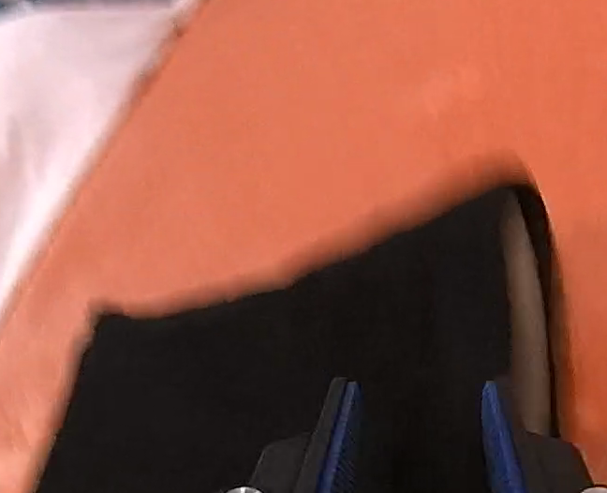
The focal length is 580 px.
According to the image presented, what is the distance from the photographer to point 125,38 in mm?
1255

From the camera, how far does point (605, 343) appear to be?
156 mm

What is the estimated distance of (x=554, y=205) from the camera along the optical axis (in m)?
0.21

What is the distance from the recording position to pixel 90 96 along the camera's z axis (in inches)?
42.84

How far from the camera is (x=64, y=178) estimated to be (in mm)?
983

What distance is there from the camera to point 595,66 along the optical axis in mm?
241

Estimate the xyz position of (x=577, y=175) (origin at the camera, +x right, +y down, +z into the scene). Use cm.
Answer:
(10.8, -2.9, 20.8)

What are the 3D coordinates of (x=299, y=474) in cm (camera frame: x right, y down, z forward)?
(-0.2, 3.9, 9.4)

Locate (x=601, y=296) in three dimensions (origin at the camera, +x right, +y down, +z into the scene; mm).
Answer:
(96, 17, 167)

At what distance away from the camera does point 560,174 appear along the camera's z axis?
21.4 cm

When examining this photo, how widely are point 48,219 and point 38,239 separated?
0.04 metres

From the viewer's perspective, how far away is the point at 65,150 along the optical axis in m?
1.01

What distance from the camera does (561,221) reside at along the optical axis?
0.20 m
